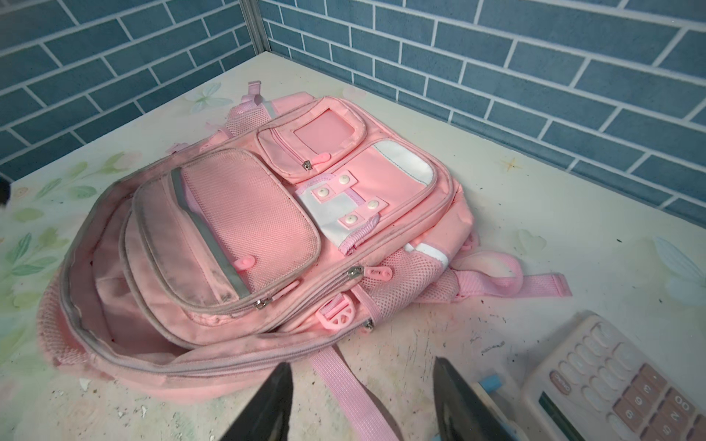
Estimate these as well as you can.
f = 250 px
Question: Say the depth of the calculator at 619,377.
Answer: Around 9 inches.

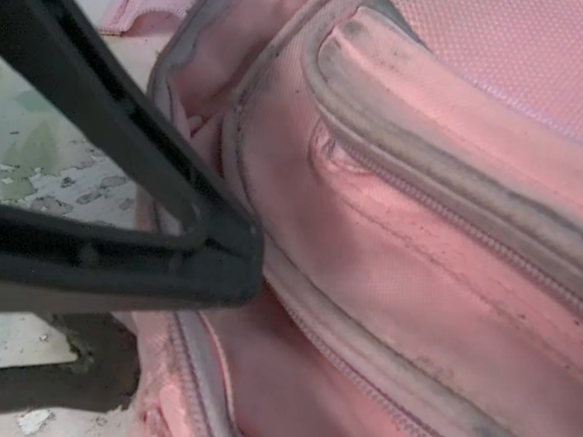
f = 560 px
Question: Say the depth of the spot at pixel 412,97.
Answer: Around 6 inches.

